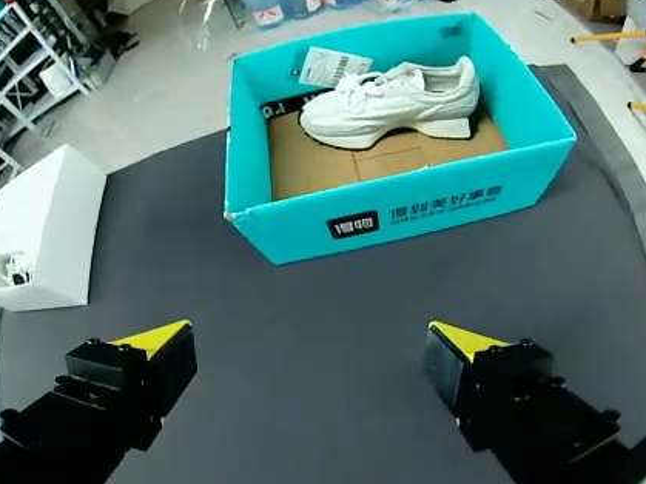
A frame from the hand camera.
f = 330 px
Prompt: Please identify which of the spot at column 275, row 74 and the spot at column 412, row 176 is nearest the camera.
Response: the spot at column 412, row 176

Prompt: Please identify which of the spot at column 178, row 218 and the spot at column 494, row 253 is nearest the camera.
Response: the spot at column 494, row 253

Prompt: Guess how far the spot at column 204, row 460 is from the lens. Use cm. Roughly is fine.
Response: 37 cm

